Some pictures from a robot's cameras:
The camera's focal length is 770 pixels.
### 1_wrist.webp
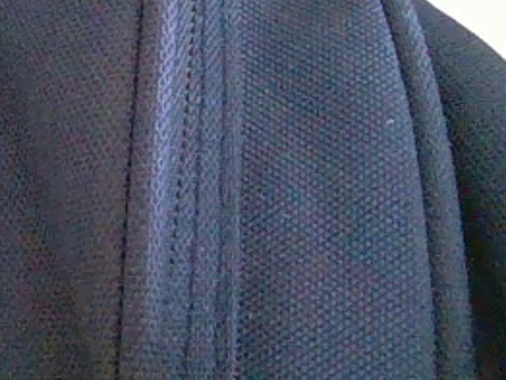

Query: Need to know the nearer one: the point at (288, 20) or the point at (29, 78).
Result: point at (29, 78)
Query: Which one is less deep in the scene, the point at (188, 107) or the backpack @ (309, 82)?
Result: point at (188, 107)
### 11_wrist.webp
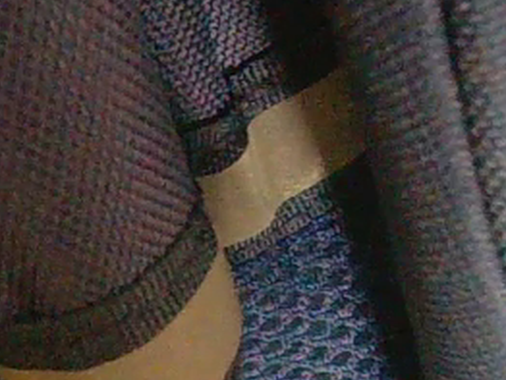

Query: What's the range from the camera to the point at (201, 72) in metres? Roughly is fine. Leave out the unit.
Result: 0.07
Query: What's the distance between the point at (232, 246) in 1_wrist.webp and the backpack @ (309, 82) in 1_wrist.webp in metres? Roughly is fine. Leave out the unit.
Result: 0.03
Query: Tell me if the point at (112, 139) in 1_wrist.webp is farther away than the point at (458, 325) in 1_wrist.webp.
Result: nope
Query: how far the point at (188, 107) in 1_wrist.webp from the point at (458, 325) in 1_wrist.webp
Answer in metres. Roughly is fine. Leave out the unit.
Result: 0.06
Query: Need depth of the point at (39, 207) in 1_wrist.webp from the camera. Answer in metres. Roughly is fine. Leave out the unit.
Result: 0.10
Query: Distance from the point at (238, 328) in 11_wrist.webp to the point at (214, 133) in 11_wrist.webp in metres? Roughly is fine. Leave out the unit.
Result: 0.02
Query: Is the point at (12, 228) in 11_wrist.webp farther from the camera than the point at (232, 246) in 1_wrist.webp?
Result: nope
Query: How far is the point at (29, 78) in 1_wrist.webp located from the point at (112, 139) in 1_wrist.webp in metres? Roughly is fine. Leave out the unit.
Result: 0.02
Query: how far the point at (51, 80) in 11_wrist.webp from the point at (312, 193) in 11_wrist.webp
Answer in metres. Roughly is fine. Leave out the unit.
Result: 0.03
